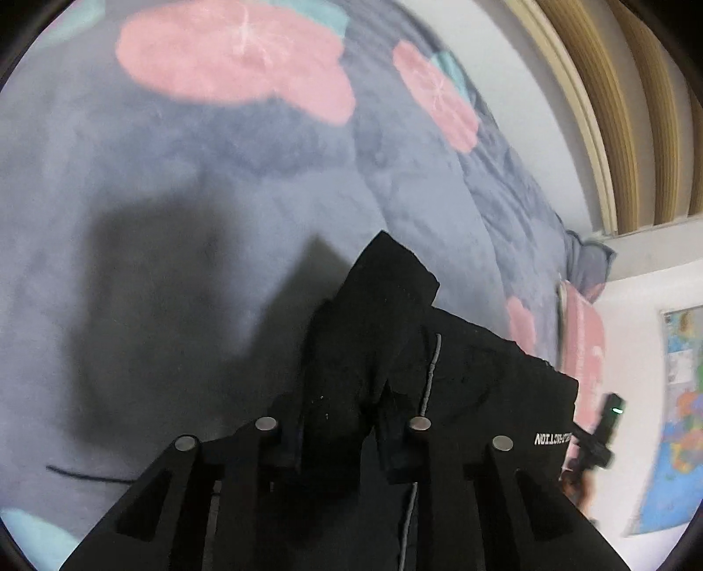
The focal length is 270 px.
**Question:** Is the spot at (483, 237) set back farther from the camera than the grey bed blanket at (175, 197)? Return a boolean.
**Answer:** true

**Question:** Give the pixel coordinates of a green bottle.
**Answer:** This image doesn't seem to have a green bottle in it.

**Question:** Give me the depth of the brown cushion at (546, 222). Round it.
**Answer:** No brown cushion in view, so I can't say.

